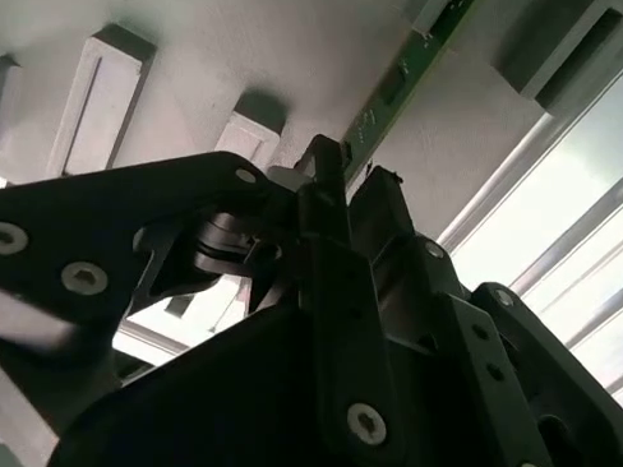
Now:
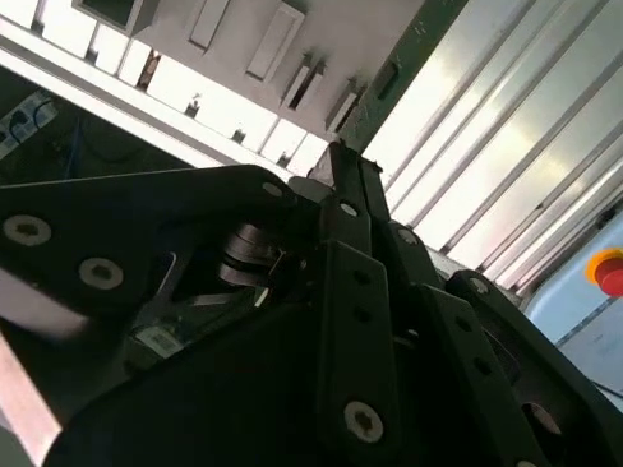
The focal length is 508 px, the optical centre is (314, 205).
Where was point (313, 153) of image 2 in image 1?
hidden
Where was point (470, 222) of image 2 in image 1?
hidden
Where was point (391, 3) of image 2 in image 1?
[447, 108]
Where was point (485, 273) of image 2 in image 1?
out of view
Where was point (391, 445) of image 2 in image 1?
on the gripper
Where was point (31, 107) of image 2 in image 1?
out of view
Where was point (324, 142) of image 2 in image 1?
hidden
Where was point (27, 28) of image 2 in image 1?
out of view
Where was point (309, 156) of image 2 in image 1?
hidden
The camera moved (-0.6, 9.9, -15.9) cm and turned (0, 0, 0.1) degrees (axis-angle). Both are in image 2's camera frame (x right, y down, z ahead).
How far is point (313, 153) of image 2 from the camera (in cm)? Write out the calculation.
In image 1: hidden, so can't triangulate
Estimated depth ≈ 39.6 cm
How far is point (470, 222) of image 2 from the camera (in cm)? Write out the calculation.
In image 1: hidden, so can't triangulate
Estimated depth ≈ 42.2 cm
